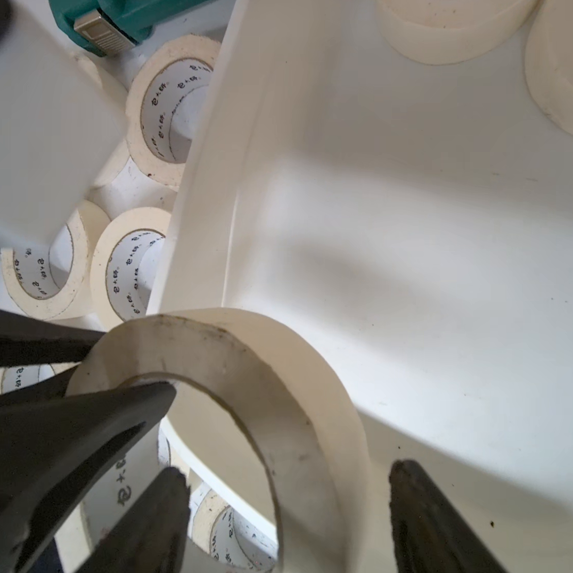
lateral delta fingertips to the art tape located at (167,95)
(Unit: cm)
9.9cm left
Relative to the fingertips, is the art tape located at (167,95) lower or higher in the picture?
higher
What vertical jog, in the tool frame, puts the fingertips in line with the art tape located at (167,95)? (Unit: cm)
9.5cm up
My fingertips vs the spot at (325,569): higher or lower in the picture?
higher
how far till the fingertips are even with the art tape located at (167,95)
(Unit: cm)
27.0cm
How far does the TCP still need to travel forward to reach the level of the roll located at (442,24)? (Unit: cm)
20.3cm
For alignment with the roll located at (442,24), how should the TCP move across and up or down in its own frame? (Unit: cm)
10.0cm right, then 13.1cm up
